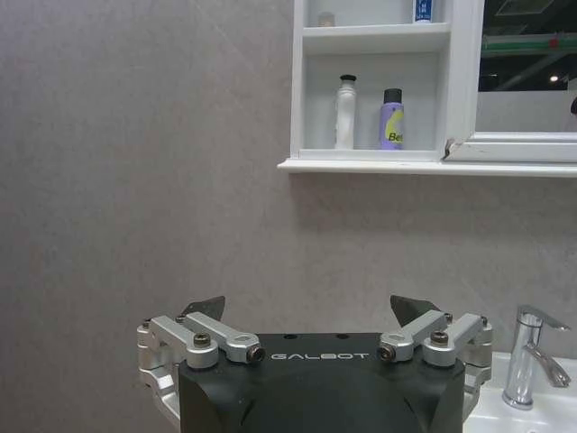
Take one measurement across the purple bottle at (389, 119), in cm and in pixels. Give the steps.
Actual span ≈ 4.2 cm
Edge pixels: (380, 119), (403, 119)
Span in pixels = 403 - 380 = 23 px
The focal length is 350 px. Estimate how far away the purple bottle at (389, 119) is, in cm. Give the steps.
Depth = focal length * actual span / span in pixels = 350 * 4.2 / 23 = 63.9 cm
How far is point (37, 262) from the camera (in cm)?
87.3
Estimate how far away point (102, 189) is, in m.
0.83
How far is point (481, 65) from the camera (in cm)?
62.2
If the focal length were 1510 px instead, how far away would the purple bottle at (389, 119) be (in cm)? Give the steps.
Depth = focal length * actual span / span in pixels = 1510 * 4.2 / 23 = 275.7 cm
